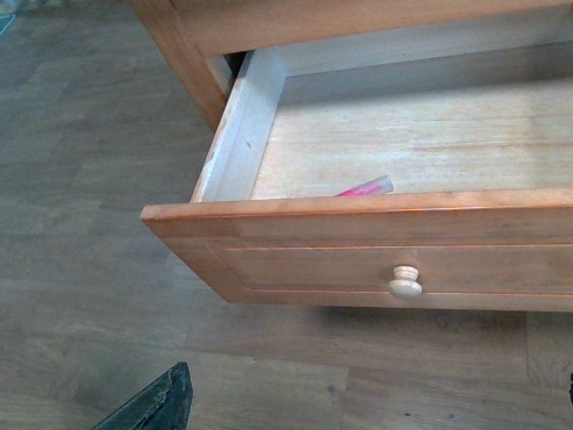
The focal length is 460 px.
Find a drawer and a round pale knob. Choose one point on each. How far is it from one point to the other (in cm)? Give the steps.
Drawer: pixel (517, 130), depth ≈ 42.0 cm
Round pale knob: pixel (405, 287), depth ≈ 33.4 cm
Difference across the image ≈ 18.2 cm
Depth difference = 42.0 − 33.4 = 8.6 cm
Distance = √(difference across the image² + depth difference²) = √(18.2² + 8.6²) = 20.1 cm
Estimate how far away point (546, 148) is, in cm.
40.3
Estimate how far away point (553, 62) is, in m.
0.446
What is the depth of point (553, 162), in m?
0.394
